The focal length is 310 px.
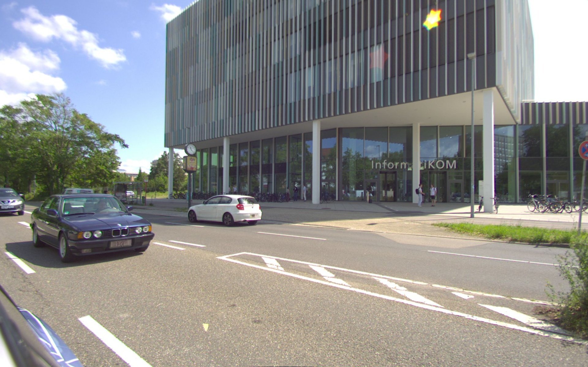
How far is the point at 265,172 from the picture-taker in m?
40.6

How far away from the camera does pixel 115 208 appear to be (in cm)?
842

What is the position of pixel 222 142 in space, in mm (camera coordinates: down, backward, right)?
(-5371, -42798, -9415)

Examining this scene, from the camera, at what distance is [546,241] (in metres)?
9.33

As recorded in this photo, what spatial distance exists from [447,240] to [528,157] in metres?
28.5

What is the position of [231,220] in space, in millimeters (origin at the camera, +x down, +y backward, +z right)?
(1616, -13448, -2541)

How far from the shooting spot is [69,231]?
20.8ft

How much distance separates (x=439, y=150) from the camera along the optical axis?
3139 centimetres

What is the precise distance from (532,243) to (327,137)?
30.3 m

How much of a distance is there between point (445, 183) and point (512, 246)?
25.1 meters

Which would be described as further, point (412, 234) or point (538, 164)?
point (538, 164)

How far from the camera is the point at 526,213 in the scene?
64.6 ft

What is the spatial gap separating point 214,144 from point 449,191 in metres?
30.9

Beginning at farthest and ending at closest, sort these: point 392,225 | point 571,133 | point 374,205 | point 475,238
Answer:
point 571,133 > point 374,205 > point 392,225 > point 475,238

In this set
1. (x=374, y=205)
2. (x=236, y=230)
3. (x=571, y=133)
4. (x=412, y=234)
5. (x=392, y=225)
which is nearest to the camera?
(x=412, y=234)

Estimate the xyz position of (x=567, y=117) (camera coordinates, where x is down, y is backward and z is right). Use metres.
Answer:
(-6.20, -30.18, 27.46)

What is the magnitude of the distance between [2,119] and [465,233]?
57.6m

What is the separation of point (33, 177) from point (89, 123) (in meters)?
13.0

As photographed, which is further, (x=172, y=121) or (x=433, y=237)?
(x=172, y=121)

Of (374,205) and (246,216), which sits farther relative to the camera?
(374,205)

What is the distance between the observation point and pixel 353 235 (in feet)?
36.9

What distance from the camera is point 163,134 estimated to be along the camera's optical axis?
48.9 meters

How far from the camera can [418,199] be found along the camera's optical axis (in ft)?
83.6
